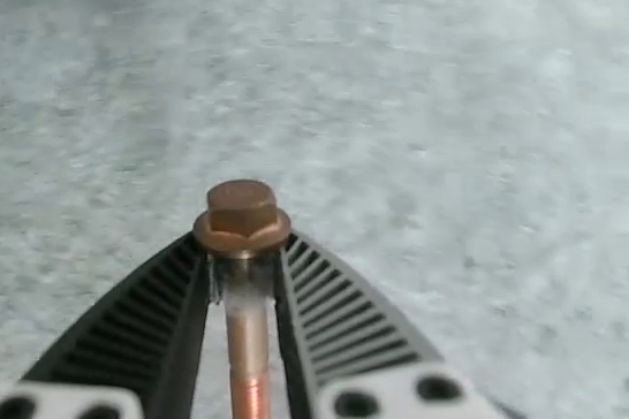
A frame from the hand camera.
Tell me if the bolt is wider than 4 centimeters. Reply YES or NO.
NO
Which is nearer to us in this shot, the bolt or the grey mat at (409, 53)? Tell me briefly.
The bolt is closer.
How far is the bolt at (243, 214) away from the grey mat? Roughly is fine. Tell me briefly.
My estimate is 14 centimeters.
